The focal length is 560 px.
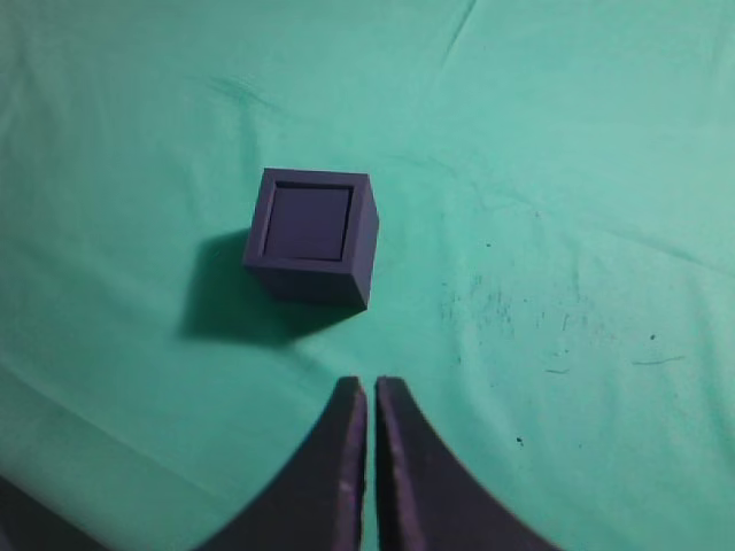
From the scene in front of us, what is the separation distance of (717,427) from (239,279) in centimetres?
37.5

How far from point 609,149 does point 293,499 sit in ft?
1.574

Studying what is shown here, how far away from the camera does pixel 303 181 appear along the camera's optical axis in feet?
1.359

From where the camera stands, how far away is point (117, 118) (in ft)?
1.879

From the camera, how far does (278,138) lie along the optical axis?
0.535 metres

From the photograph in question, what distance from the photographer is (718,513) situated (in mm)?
370

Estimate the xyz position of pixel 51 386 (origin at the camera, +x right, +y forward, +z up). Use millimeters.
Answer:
(-263, 468, -108)

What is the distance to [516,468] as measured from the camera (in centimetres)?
39.5

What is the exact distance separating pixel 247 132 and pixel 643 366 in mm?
396

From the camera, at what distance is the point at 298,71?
0.564 metres

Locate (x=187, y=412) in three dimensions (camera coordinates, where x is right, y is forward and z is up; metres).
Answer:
(-0.143, 0.443, -0.124)

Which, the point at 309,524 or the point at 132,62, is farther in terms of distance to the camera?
the point at 132,62

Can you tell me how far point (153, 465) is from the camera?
0.432 m

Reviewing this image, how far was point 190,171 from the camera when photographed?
1.754ft

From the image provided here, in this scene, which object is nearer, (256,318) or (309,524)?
(309,524)

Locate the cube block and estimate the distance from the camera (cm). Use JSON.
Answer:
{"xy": [308, 222], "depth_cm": 40.4}

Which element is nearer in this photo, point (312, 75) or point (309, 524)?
point (309, 524)

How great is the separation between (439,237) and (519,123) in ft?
0.433
